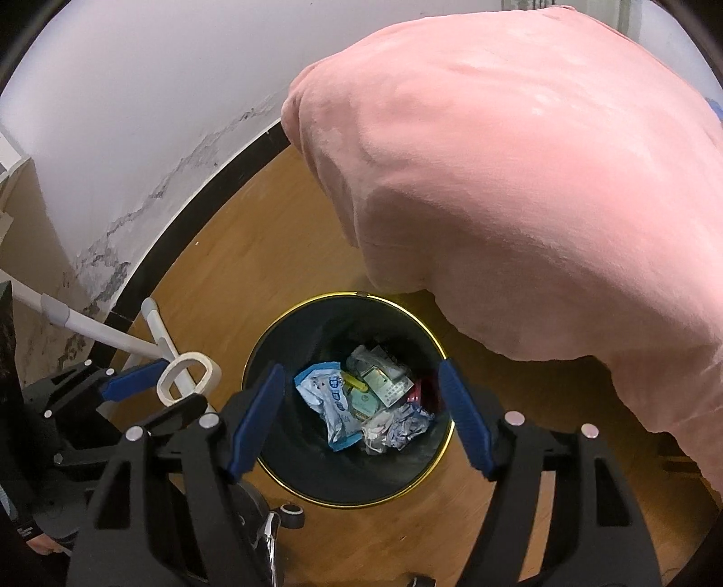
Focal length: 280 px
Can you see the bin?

yes

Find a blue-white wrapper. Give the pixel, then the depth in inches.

(332, 401), 16.6 inches

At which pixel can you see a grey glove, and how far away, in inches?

can't see any grey glove

